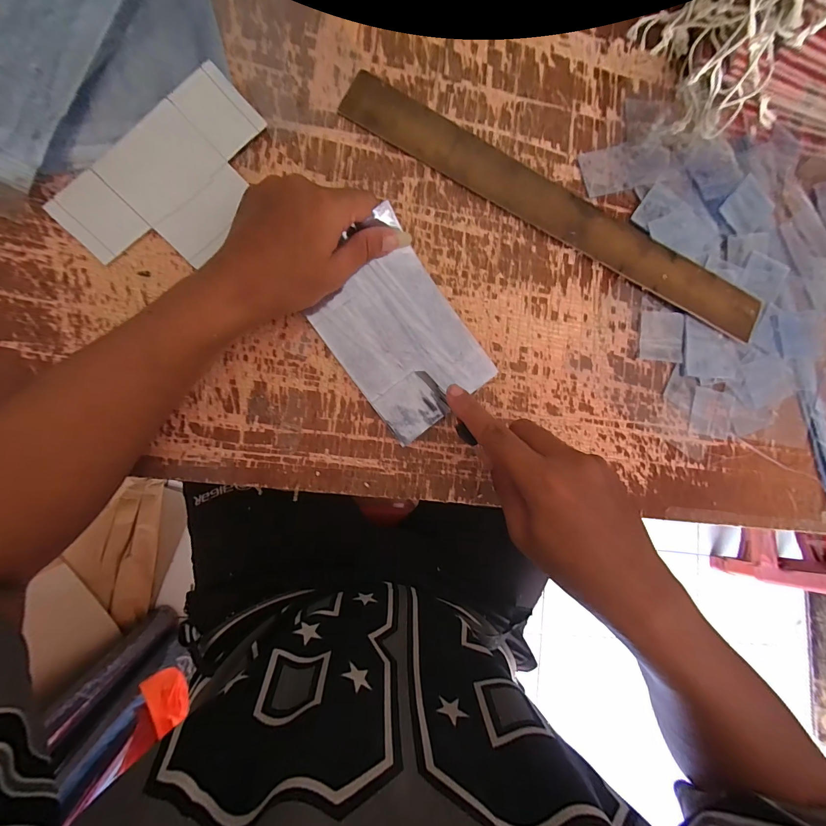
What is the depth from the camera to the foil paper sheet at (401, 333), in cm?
31.3
